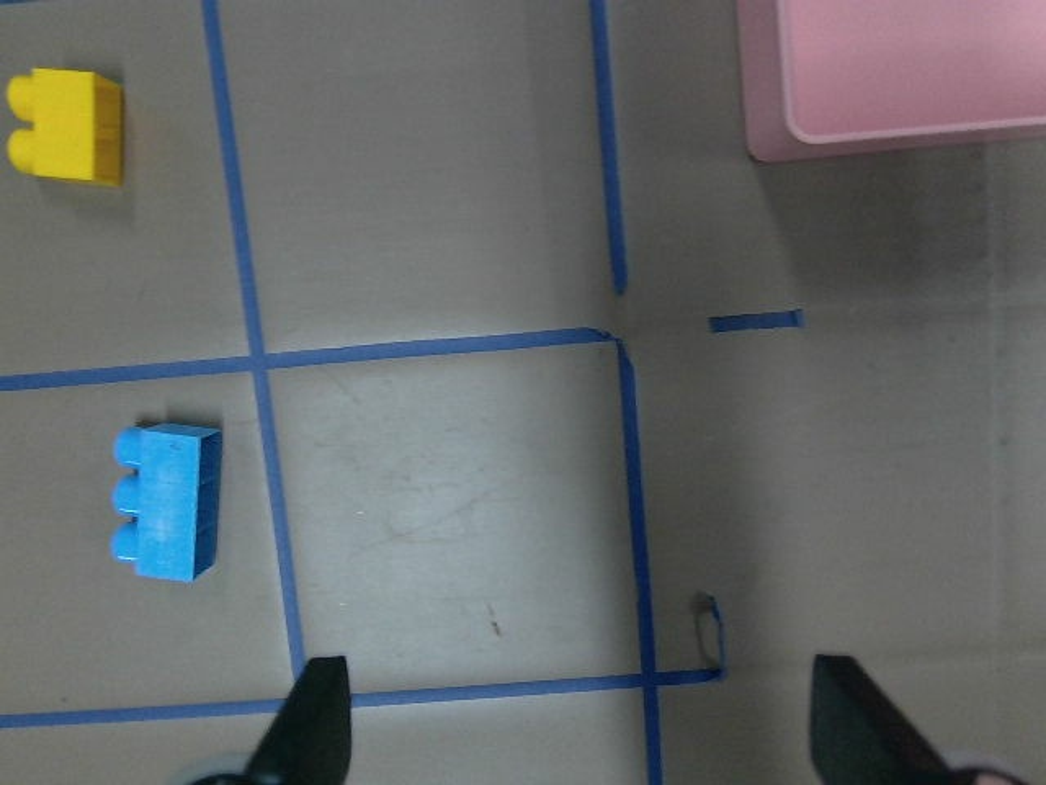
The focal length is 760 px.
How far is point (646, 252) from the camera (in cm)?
48.7
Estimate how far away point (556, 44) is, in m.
0.47
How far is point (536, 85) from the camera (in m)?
0.47
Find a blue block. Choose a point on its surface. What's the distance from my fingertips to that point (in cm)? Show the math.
Where the fingertips would meet: at (586, 667), depth ≈ 16.0 cm
Blue block: at (169, 497), depth ≈ 47.7 cm
Forward = object depth - fingertip depth = 47.7 - 16.0 = 31.7 cm
Right of the fingertips ≈ -23.8 cm
Down from the fingertips ≈ 0.7 cm
Distance = √(forward² + right² + down²) = √(31.7² + (-23.8)² + 0.7²) = 39.6 cm
